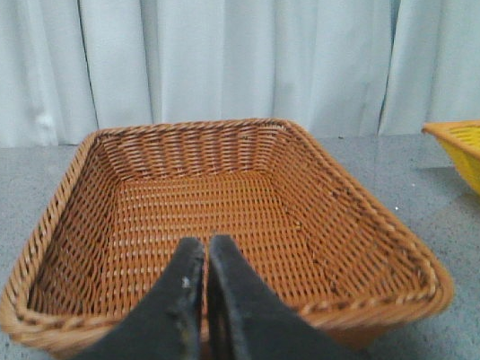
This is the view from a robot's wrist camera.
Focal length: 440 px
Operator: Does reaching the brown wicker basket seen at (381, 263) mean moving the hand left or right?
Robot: right
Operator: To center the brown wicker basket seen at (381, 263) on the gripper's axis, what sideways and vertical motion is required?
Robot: right 11.8 cm / down 8.9 cm
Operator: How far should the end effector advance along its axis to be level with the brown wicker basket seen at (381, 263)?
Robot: about 14.7 cm
